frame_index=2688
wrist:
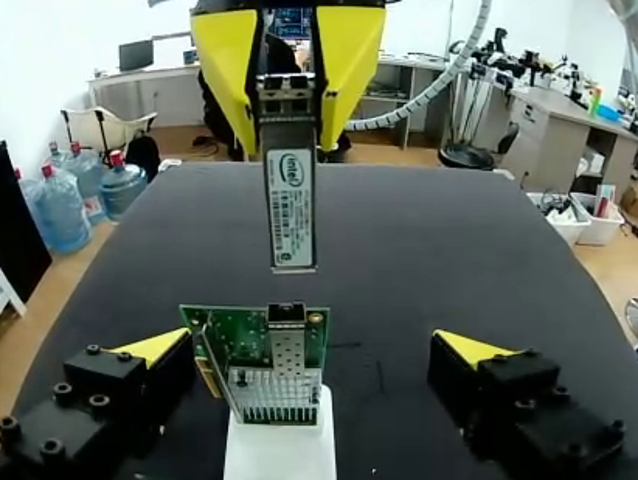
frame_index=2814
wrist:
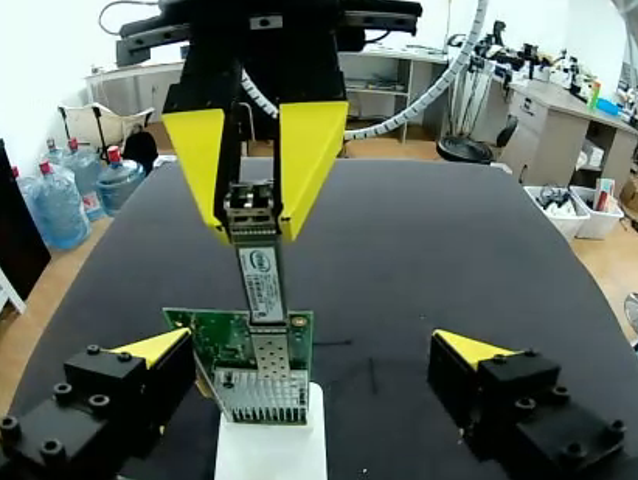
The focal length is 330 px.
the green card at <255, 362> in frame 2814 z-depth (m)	0.15
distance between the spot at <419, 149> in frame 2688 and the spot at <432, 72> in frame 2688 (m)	0.68
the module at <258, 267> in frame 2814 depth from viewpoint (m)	0.10
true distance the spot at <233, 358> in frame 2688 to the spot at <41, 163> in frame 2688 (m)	2.34
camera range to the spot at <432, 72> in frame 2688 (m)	2.24
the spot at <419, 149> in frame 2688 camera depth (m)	2.64
